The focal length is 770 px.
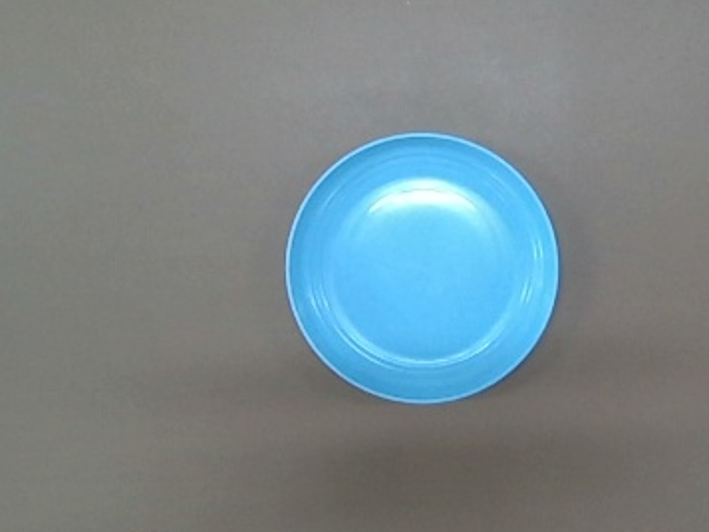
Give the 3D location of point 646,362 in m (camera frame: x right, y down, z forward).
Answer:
(0.223, 0.074, 0.566)

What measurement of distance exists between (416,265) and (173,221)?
0.185m

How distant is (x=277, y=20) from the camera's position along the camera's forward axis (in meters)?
0.574

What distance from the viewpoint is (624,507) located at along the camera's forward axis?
57.7 cm

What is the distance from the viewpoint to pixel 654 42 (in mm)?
544

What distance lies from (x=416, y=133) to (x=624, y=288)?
7.69 inches

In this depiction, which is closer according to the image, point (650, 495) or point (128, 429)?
point (650, 495)

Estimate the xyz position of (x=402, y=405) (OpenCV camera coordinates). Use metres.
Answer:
(0.037, 0.107, 0.589)

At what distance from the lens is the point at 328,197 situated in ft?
1.850

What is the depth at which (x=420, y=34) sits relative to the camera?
56.3 cm

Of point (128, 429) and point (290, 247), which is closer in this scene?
point (290, 247)

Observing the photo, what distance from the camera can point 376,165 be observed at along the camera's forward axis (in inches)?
22.18

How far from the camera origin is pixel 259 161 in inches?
23.04

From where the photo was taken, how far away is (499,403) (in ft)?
1.908

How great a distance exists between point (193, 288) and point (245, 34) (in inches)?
7.59

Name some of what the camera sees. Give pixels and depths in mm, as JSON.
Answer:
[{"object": "blue plate", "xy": [425, 268], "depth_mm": 572}]

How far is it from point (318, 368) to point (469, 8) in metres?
0.291

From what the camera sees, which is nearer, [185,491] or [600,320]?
[600,320]
